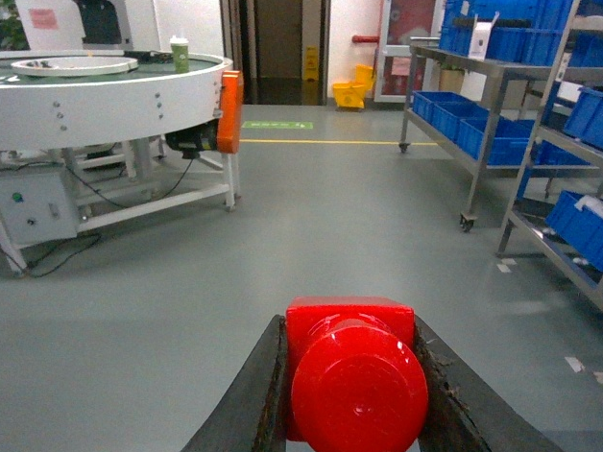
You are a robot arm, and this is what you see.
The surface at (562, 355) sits 144.2 centimetres from the camera.
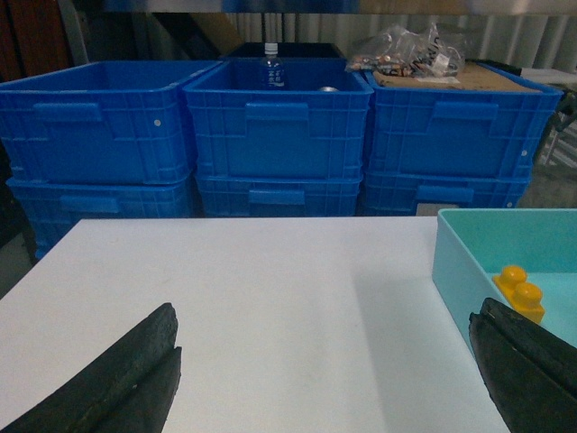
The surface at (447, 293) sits 44.9 centimetres from the camera.
